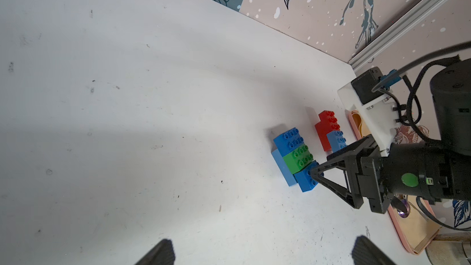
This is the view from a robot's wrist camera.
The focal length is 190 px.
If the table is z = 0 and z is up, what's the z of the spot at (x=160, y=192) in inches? Roughly 0.0 inches
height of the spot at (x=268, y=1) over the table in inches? Roughly 1.2 inches
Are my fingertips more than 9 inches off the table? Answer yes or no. No
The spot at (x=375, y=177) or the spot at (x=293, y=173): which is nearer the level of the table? The spot at (x=293, y=173)
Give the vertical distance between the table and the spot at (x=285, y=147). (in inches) Roughly 1.3 inches
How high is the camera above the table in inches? Roughly 9.6 inches
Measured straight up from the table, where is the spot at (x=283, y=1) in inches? Roughly 1.9 inches
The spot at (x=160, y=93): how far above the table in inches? Roughly 0.0 inches
